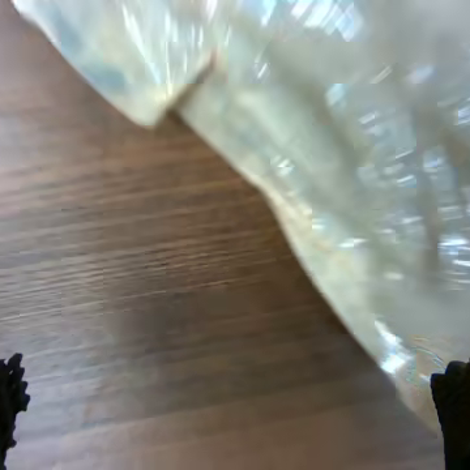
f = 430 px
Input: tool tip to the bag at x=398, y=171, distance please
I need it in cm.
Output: 8.9
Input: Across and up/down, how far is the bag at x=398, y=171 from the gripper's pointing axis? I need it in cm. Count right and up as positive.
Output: 5.6, 3.1
